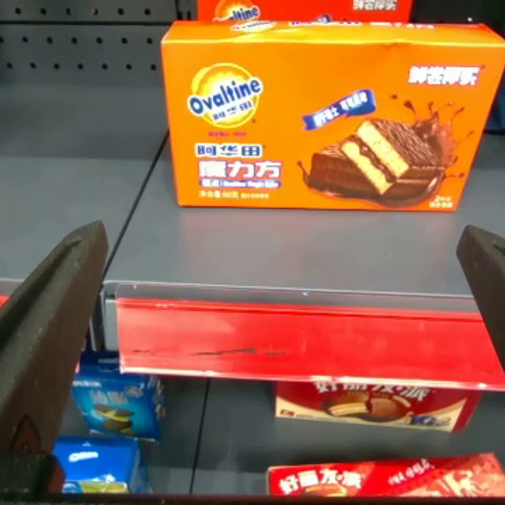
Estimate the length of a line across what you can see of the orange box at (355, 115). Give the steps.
Physical size ≈ 18.2 cm
Edges: (169, 112), (486, 118)
Size in pixels = √((486 - 169)² + (118 - 112)²) = 317 px
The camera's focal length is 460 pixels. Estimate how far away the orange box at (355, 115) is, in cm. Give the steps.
Depth = focal length × physical size / size in pixels = 460 × 18.2 / 317 = 26.4 cm
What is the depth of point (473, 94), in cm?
25.5
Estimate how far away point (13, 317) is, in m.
0.087
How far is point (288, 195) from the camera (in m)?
0.294
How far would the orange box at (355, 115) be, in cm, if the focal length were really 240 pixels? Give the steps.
Depth = focal length × physical size / size in pixels = 240 × 18.2 / 317 = 13.8 cm
